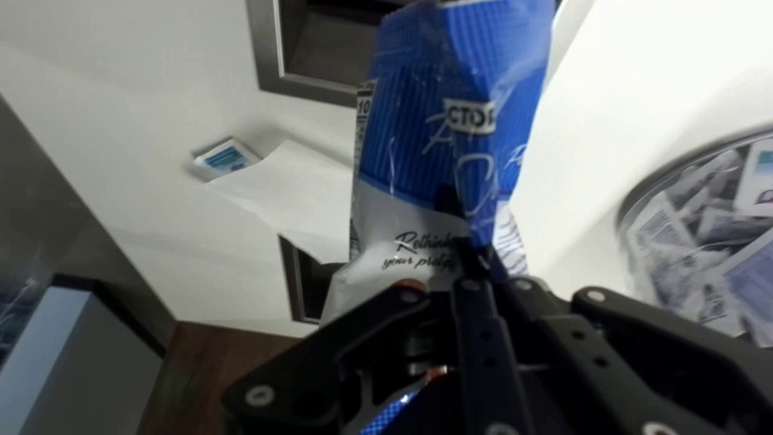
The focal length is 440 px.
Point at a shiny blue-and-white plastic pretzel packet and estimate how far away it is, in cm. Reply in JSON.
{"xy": [449, 89], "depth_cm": 12.8}
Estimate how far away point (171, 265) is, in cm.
57.4
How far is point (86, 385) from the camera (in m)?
2.890
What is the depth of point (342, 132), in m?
0.338
